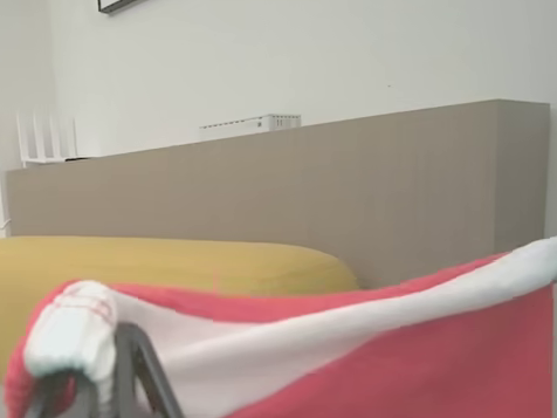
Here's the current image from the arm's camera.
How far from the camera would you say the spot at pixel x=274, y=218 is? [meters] approximately 1.211 m
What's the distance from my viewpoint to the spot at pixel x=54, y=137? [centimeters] approximately 194.4 cm
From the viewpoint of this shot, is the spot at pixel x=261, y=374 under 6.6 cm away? no
